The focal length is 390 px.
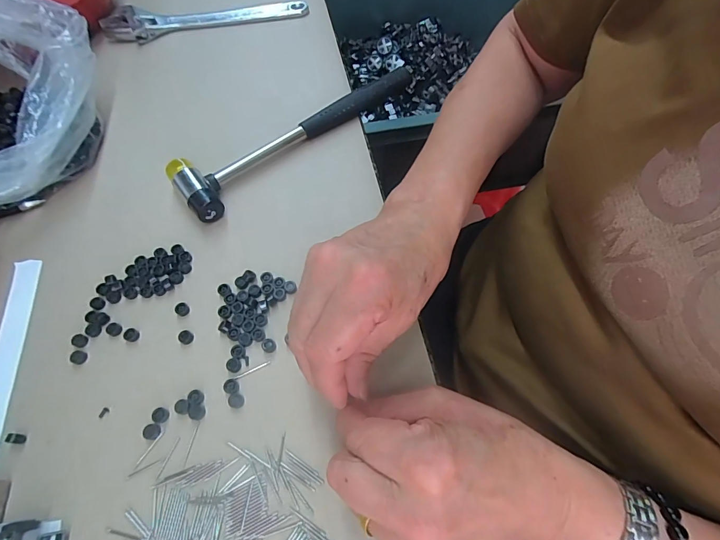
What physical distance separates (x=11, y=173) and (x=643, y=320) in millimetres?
424

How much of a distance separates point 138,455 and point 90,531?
42 millimetres

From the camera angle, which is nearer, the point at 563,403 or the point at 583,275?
the point at 583,275

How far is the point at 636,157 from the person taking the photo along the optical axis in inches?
7.28

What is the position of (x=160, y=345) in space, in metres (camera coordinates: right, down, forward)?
(-0.139, 0.052, 0.272)

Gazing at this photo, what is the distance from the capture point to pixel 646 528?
18.6cm

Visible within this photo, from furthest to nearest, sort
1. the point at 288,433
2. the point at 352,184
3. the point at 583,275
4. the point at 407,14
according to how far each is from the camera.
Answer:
1. the point at 407,14
2. the point at 352,184
3. the point at 288,433
4. the point at 583,275

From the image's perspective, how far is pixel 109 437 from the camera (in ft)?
0.801

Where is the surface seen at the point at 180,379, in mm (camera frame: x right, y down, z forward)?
(-119, 72, 258)

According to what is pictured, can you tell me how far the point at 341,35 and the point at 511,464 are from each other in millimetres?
714

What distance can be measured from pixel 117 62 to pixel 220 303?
1.196 ft

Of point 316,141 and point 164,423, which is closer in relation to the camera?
point 164,423

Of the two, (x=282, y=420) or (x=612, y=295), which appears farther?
(x=282, y=420)

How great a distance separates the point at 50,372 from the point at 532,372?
0.329m

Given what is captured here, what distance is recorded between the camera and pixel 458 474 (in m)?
0.167

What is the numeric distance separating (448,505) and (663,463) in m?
0.138

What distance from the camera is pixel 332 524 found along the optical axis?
21.9 cm

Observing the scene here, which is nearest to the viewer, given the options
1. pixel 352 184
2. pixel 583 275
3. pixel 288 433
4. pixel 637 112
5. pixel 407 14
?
pixel 637 112

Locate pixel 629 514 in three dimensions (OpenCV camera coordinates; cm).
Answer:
(12.8, 11.6, 18.8)

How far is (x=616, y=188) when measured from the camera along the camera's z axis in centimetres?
19.3

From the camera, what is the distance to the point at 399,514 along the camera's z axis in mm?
168

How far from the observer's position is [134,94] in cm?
45.2

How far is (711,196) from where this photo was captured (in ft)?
0.554
